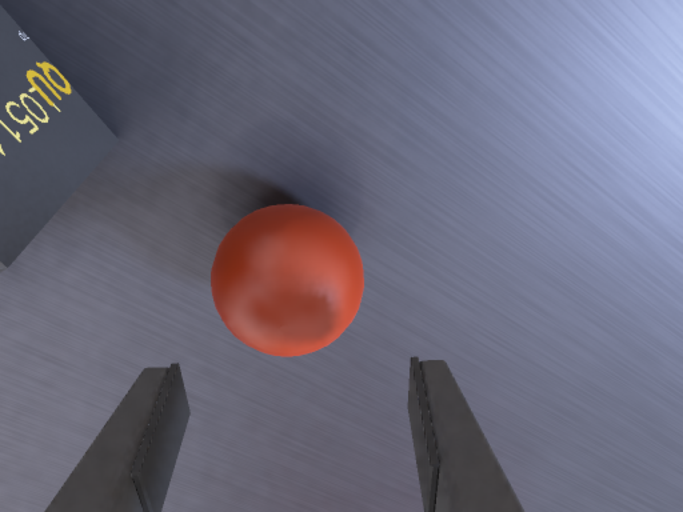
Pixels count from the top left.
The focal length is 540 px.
(1) How far is pixel (191, 235) to pixel (8, 386) in cm? Use a full sentence.
Solution: The segment joining pixel (191, 235) and pixel (8, 386) has a length of 9.3 centimeters.
(2) Camera-wise, pixel (191, 235) or the ball @ (287, 280), which is closer? Use a full sentence.
Solution: Between pixel (191, 235) and the ball @ (287, 280), the one closer to the camera is the ball @ (287, 280).
(3) Pixel (322, 239) and pixel (8, 386): which of them is farther from the lens? Use a full sentence.
Solution: Of pixel (322, 239) and pixel (8, 386), the one farther from the camera is pixel (8, 386).
(4) For my depth test, please say which of pixel (595, 152) and pixel (404, 11) is the farther object. Use a full sentence.
Solution: Depth comparison of pixel (595, 152) and pixel (404, 11): the farther is pixel (595, 152).
(5) How far back from the lens is pixel (266, 348) in cm? Use a full sentence.
Solution: Looking through the camera, pixel (266, 348) is about 13.2 centimeters away.
(6) How much distance lies between the ball @ (287, 280) and pixel (404, 11), point to point in cm? Use a full sentence.
Solution: The Euclidean distance from the ball @ (287, 280) to pixel (404, 11) measures 6.9 centimeters.
(7) Estimate the distance that separates pixel (322, 239) and pixel (266, 348). Use cm. Use a full sentence.
Solution: From pixel (322, 239) to pixel (266, 348) it is 3.0 centimeters.
